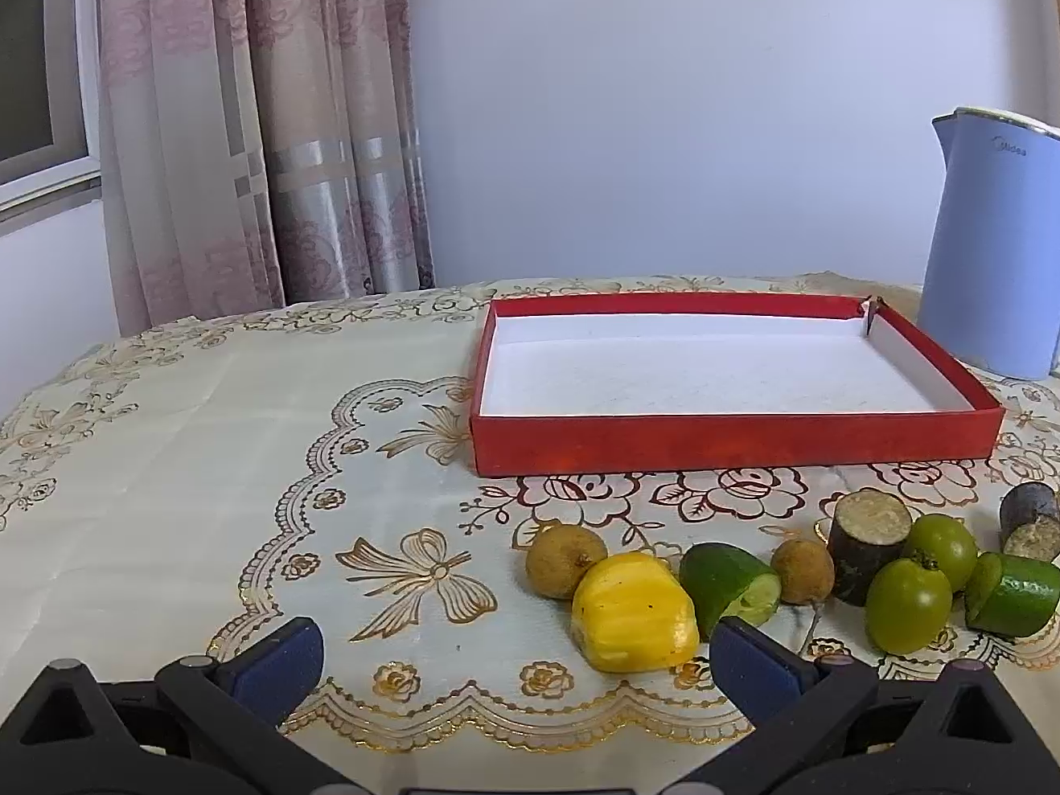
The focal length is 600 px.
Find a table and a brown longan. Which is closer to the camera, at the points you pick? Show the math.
Table: at (121, 442), depth: about 37.0 cm
Brown longan: at (564, 559), depth: about 21.9 cm
Compare the depths: 21.9 < 37.0
Closer: brown longan
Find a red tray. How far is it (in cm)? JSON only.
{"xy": [732, 446], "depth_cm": 28.4}
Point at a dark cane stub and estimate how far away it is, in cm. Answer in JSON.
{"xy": [868, 542], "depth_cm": 19.8}
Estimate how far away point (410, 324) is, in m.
0.501
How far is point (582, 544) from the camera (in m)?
0.221
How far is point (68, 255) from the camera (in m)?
0.684
